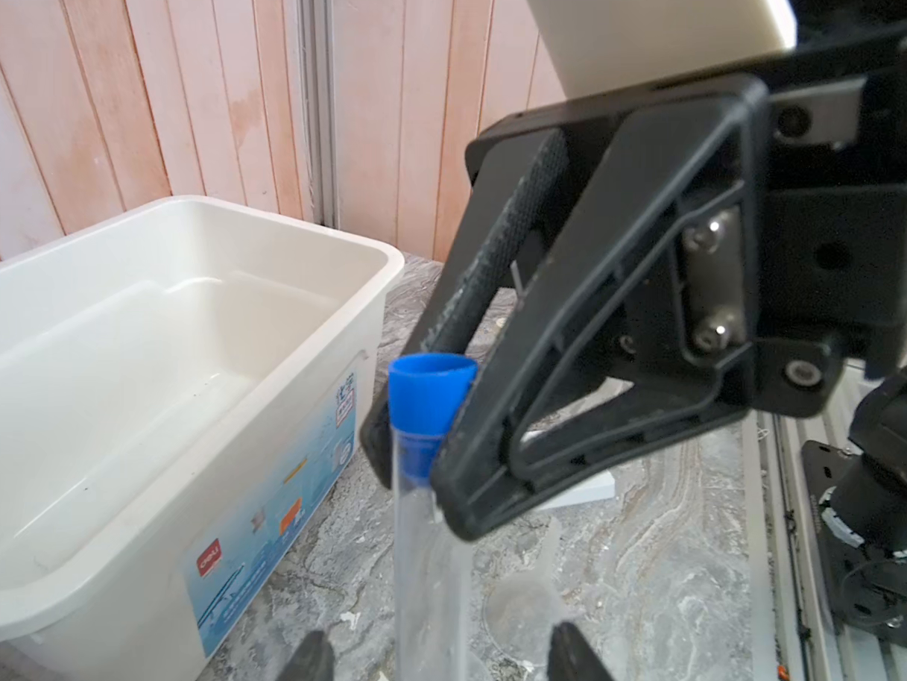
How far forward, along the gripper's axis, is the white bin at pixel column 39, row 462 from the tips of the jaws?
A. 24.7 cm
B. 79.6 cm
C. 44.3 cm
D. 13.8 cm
A
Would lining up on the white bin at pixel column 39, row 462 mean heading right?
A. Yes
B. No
B
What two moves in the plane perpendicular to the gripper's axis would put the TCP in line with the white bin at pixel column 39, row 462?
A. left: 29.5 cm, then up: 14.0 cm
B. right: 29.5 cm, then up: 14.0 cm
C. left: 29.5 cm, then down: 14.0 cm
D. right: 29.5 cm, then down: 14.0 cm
C
